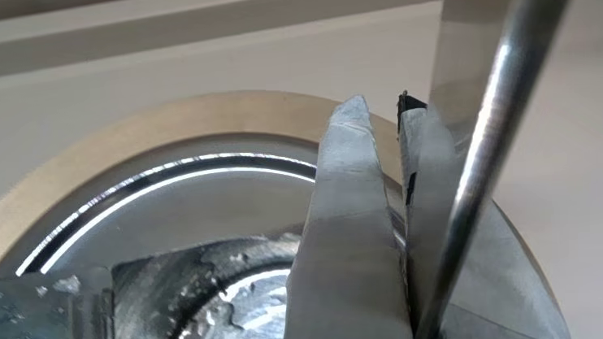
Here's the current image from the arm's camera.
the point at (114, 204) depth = 26.0 cm.
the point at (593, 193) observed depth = 24.9 cm.
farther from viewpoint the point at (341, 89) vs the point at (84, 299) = The point at (341, 89).
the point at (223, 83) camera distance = 29.2 cm.
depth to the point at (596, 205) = 24.7 cm.
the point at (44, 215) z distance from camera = 25.7 cm.
